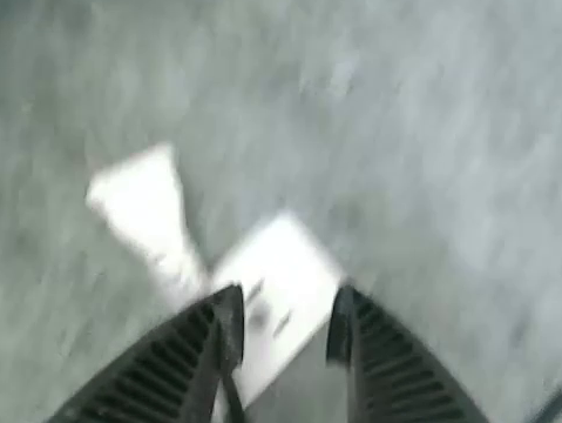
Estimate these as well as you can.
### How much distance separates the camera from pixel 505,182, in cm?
About 19.6 cm

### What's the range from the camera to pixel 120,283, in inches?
About 5.8 in

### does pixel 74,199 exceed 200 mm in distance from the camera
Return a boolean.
False

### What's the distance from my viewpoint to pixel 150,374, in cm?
About 9.6 cm

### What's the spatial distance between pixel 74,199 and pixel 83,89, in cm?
About 3.1 cm

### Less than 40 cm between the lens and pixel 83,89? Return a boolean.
True

